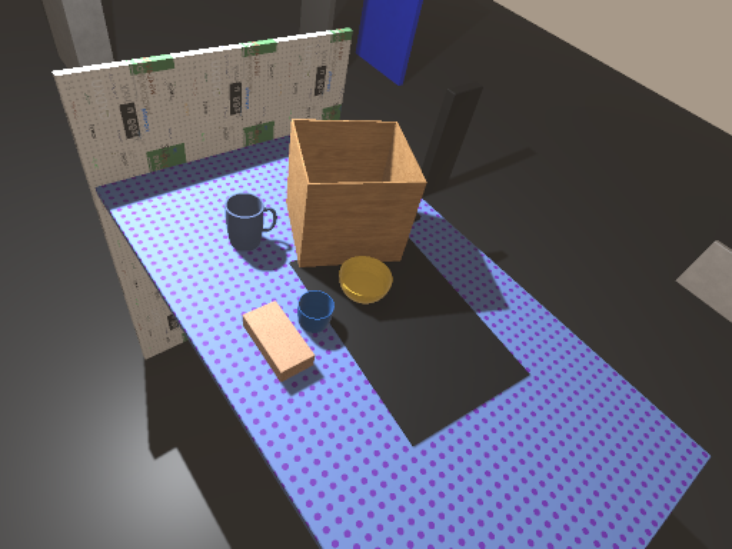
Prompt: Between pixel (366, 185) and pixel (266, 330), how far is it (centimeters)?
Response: 38.3 centimetres

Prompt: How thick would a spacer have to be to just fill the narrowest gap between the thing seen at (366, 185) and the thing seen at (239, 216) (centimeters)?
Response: 4.3 centimetres

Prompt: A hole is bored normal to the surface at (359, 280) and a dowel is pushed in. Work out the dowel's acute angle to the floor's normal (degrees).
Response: 0°

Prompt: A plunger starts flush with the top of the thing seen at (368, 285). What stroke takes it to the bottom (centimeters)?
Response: 4.1 centimetres

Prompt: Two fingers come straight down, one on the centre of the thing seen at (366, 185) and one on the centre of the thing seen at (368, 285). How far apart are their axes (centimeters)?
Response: 20.3 centimetres

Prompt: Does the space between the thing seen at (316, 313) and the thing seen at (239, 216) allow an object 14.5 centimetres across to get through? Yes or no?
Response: yes

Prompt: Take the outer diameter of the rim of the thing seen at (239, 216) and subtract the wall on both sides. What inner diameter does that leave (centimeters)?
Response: 8.3 centimetres

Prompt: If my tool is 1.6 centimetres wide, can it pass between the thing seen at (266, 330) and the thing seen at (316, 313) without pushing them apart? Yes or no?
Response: yes

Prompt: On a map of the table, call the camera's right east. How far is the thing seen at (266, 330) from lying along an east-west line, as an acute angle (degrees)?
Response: 53°

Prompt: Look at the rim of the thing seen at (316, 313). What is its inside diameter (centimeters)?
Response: 7.7 centimetres

